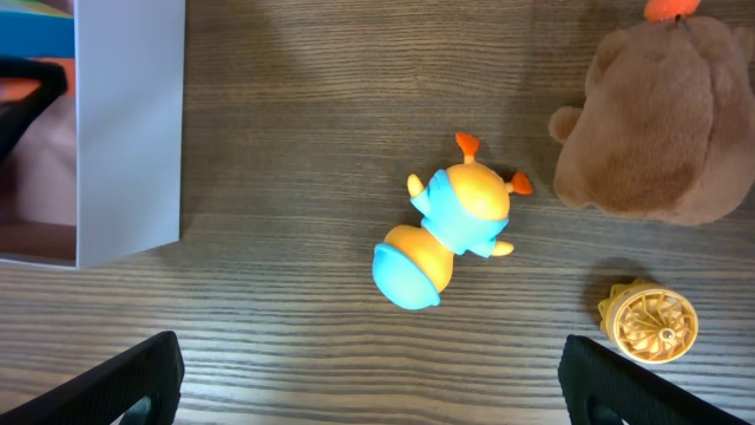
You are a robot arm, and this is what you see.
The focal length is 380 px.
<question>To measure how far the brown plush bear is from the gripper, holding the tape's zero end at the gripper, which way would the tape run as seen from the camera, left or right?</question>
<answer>Right</answer>
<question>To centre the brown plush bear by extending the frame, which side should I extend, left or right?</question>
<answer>Right</answer>
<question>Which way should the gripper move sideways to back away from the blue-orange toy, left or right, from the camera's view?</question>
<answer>Left</answer>
